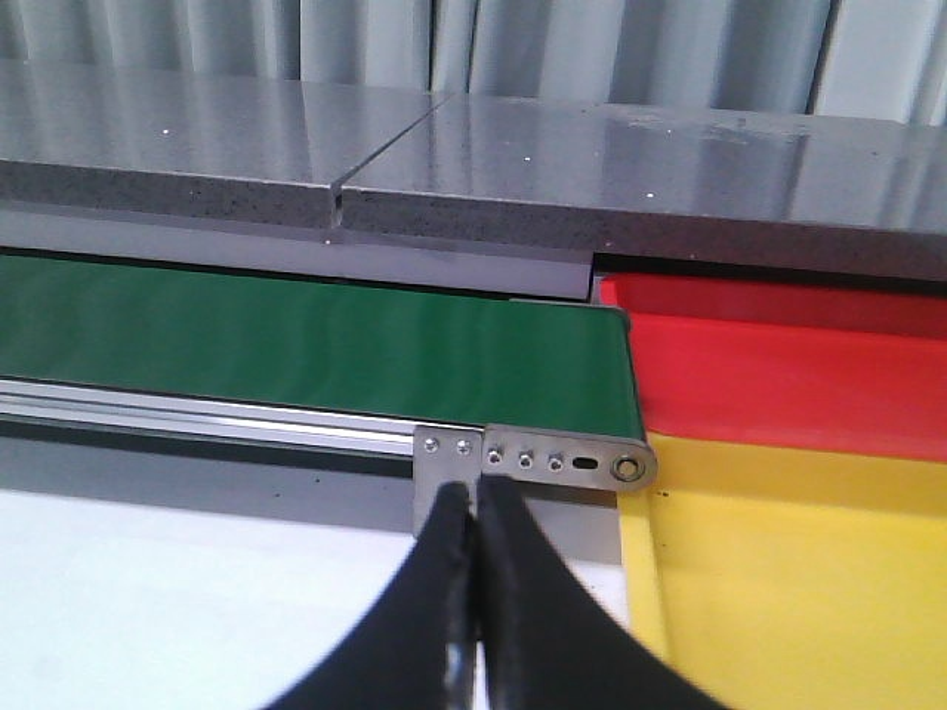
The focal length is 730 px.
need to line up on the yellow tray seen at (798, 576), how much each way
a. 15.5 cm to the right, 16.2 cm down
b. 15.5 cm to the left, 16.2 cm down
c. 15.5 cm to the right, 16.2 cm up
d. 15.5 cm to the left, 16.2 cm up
a
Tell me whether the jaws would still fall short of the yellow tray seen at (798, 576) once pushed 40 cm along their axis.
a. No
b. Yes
a
